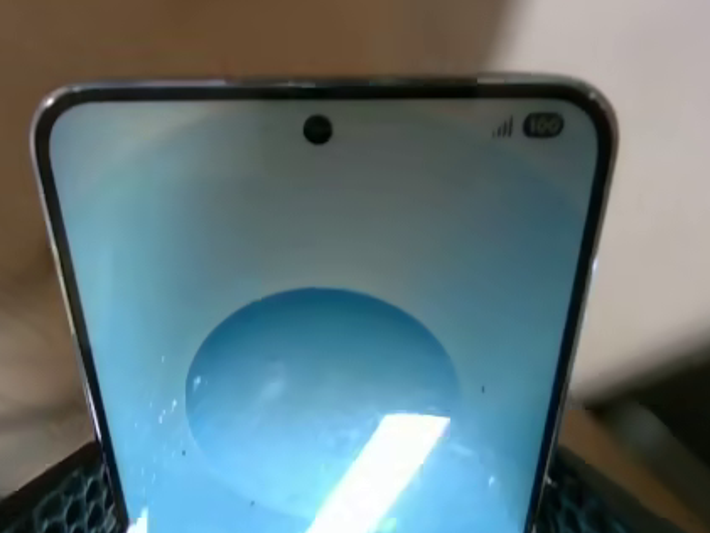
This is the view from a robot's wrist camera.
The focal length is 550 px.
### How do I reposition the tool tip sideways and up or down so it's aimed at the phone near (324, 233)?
right: 0.2 cm, up: 4.6 cm

